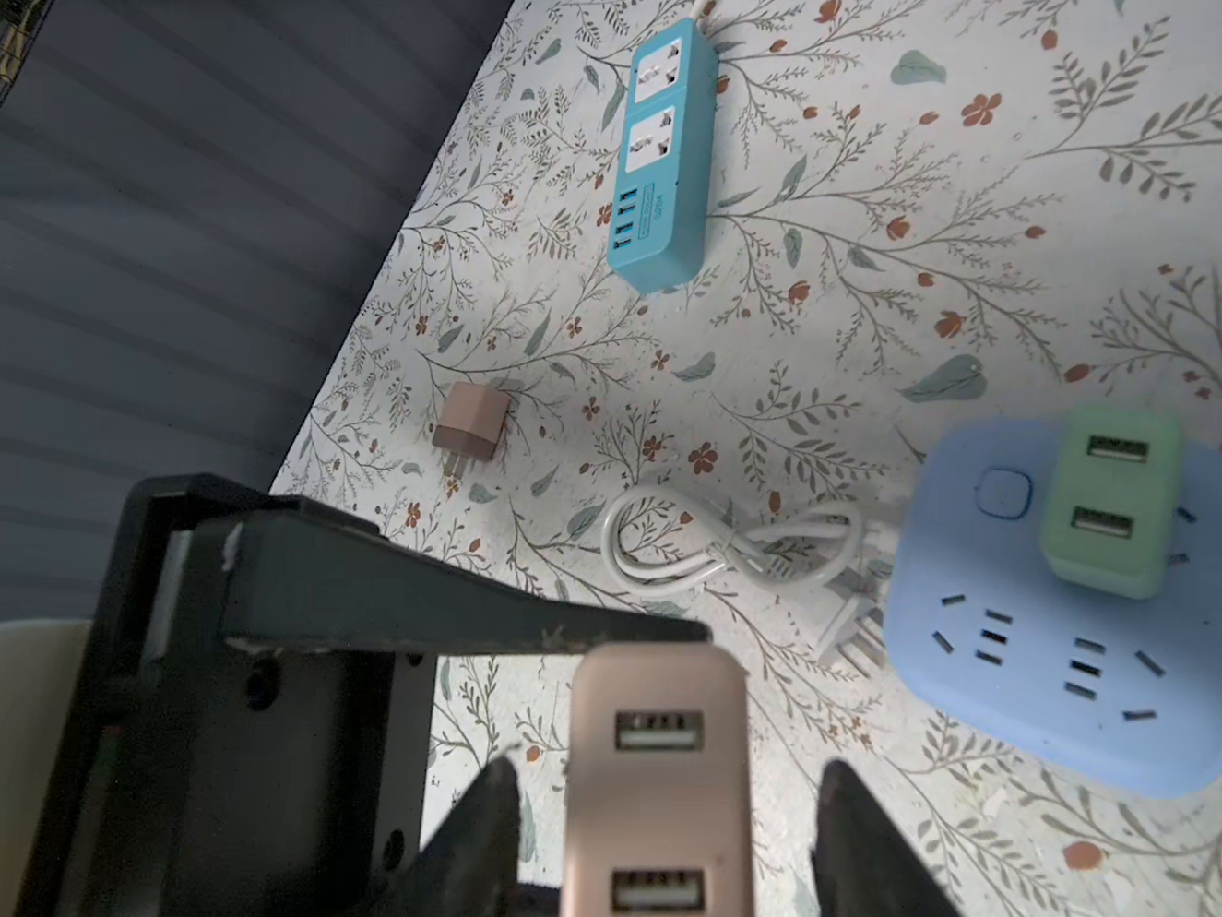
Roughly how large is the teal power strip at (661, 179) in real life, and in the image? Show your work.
True size ~ 16.5 cm
Edge pixels: (651, 291), (677, 22)
Size in the image = sqrt((677 - 651)**2 + (291 - 22)**2) = 270 px
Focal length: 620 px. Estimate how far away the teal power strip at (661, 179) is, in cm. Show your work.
Distance from the camera = focal length * true size / size in the image = 620 * 16.5 / 270 = 37.9 cm
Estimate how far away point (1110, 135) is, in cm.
25.0
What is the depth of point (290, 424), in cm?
65.7
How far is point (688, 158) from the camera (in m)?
0.36
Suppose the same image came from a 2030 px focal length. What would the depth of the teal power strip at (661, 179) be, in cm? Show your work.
Distance from the camera = focal length * true size / size in the image = 2030 * 16.5 / 270 = 124.1 cm
